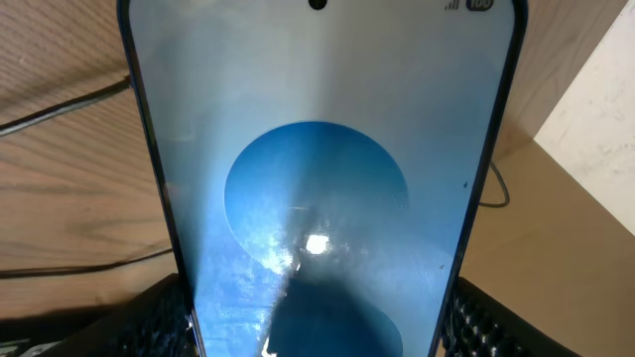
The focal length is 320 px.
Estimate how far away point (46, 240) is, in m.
0.24
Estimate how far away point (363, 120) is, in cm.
6.8
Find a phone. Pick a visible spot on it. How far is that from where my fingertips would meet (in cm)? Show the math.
Where the fingertips would meet: pixel (316, 292), depth ≈ 9.5 cm
Phone: pixel (322, 103), depth ≈ 6.6 cm
Ahead = object depth − fingertip depth = 6.6 − 9.5 = -2.9 cm
Right of the fingertips ≈ 0.2 cm
Down from the fingertips ≈ -4.9 cm
Total distance = √(ahead² + right² + down²) = √((-2.9)² + 0.2² + (-4.9)²) = 5.7 cm
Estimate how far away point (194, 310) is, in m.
0.09
